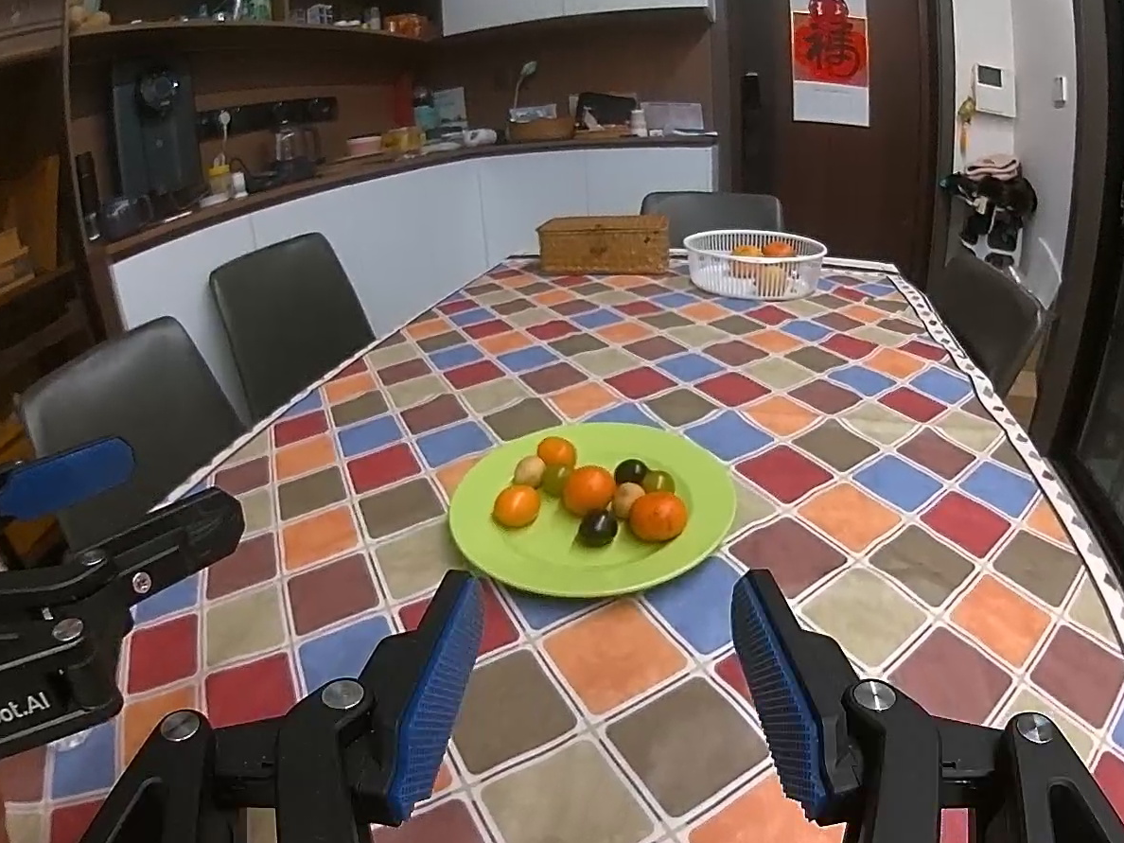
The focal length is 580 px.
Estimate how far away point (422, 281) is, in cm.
177.9
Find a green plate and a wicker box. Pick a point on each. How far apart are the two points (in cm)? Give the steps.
Green plate: pixel (524, 569), depth ≈ 38.5 cm
Wicker box: pixel (605, 244), depth ≈ 109.2 cm
Difference in the image plane ≈ 44.9 cm
Depth difference = 109.2 - 38.5 = 70.7 cm
Distance = sqrt(difference in the image plane^2 + depth difference^2) = sqrt(44.9^2 + 70.7^2) = 83.8 cm
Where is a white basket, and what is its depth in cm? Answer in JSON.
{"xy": [753, 263], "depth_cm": 88.4}
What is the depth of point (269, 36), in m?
1.224
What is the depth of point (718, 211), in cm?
137.9
